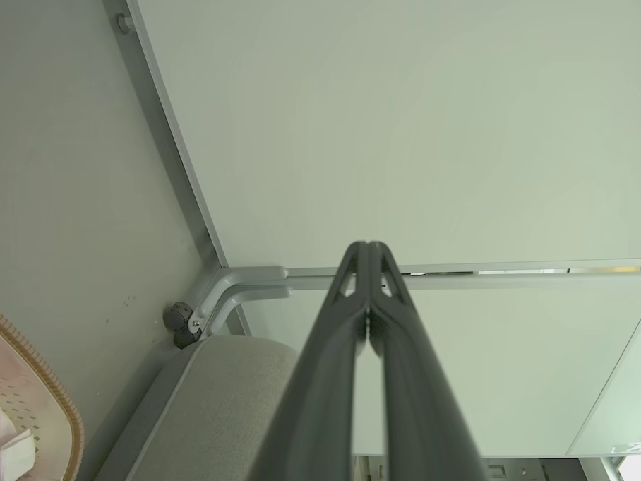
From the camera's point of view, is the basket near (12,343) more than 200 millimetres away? Yes.
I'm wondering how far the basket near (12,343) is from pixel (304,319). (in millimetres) Approx. 723 millimetres.
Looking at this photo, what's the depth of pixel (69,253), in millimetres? Approx. 627 millimetres.
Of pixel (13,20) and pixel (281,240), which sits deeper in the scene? Pixel (281,240).
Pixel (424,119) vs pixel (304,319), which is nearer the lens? Pixel (424,119).
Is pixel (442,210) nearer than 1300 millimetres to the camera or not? Yes.
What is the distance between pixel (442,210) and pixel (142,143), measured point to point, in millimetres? Approx. 717 millimetres.
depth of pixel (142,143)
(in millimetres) Approx. 843 millimetres.
